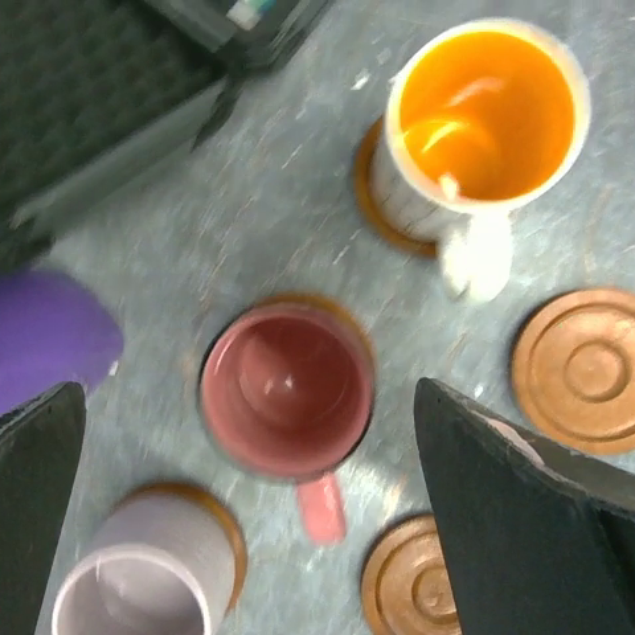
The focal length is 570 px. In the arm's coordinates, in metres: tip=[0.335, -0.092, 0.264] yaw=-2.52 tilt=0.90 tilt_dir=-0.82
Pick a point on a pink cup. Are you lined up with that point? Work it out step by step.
Pink cup: at (289, 364)
Spot straight below the gripper: (304, 351)
Gap right in the picture ≈ -0.010 m
Gap up in the picture ≈ -0.009 m
Picture right, in the arm's axes = (cos(yaw), sin(yaw)) = (cos(-2.52), sin(-2.52)) = (-0.813, -0.582)
Picture up, in the arm's axes = (-sin(yaw), cos(yaw)) = (0.582, -0.813)
Move = gap right * picture right + gap up * picture up = -0.010 * (-0.813, -0.582) + (-0.009) * (0.582, -0.813) = (0.003, 0.013) m
New position = tip + move = (0.335, -0.092) + (0.003, 0.013) = (0.338, -0.079) m
Length of the move = sqrt(0.003^2 + 0.013^2) = 0.013 m
Lined up (within 0.02 m)? 0.013 < 0.02, so yes
